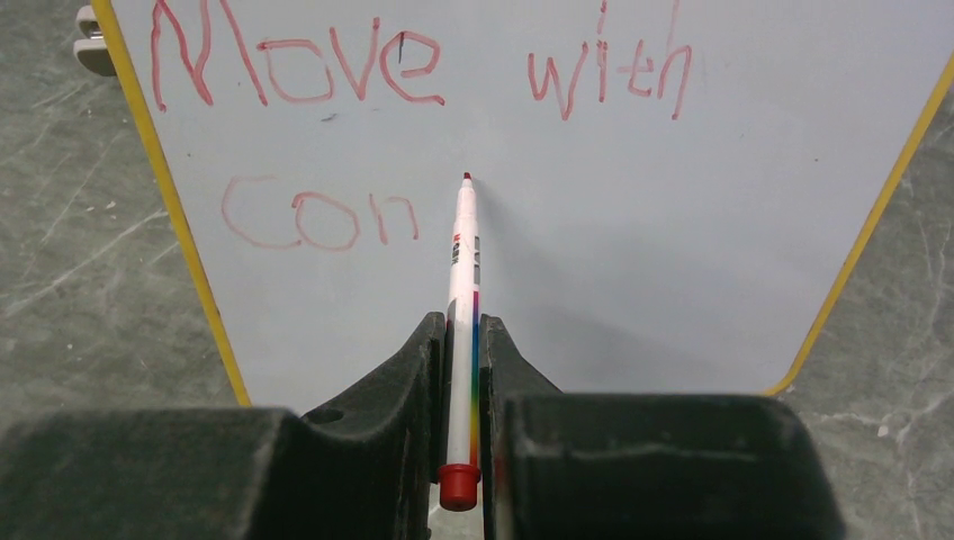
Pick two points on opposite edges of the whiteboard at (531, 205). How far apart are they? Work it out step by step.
Physical span ≈ 34.9 cm
Edges: (169, 205), (882, 205)
Span in pixels = 882 − 169 = 713 px
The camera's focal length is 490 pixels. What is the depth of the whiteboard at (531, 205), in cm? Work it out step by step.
Distance from the camera = focal length × physical span / span in pixels = 490 × 34.9 / 713 = 24.0 cm
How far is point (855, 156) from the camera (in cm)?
23.7
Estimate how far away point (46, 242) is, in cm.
33.5
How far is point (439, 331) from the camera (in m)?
0.135
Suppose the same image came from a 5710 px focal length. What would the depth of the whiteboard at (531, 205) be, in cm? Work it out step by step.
Distance from the camera = focal length × physical span / span in pixels = 5710 × 34.9 / 713 = 279.5 cm
